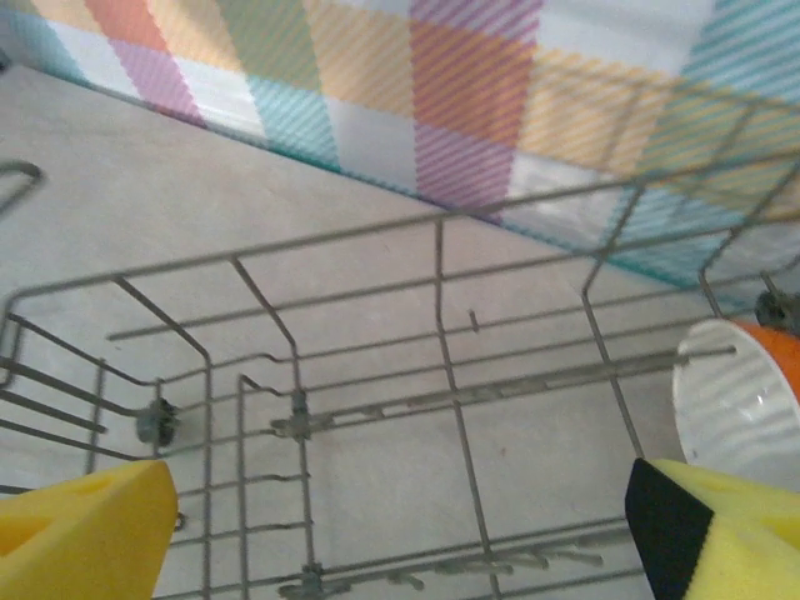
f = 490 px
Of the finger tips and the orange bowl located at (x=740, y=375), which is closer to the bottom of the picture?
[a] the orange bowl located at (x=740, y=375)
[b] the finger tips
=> b
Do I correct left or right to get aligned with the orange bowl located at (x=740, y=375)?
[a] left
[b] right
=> b
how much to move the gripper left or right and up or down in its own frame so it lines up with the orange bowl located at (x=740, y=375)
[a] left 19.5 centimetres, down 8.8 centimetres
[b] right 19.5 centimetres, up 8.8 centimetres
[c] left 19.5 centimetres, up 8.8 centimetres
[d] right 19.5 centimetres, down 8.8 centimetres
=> d
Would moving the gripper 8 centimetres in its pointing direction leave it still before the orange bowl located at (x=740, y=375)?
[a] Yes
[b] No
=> a
